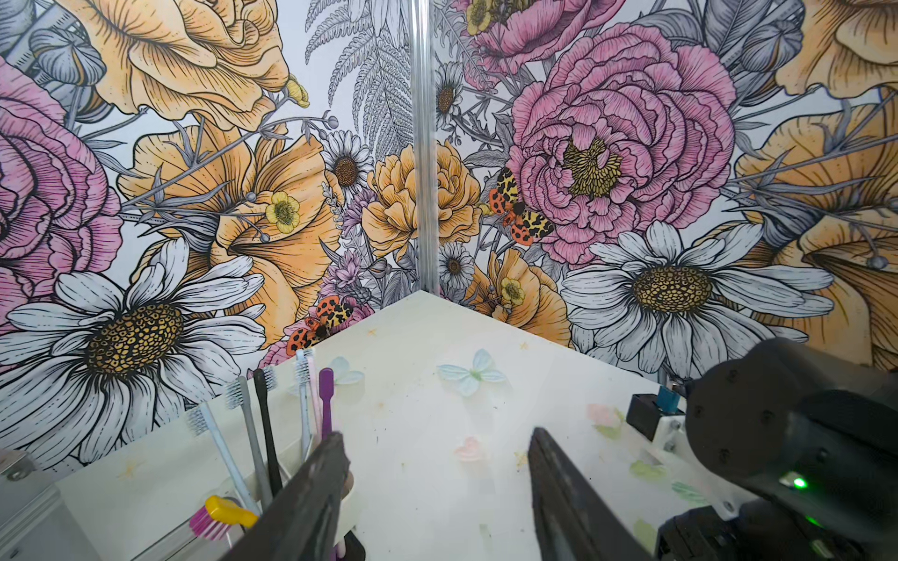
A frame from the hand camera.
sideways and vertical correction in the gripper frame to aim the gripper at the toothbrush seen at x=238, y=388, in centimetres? left by 15.8cm / down by 10.1cm
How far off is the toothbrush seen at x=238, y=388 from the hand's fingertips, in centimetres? approximately 22.2cm
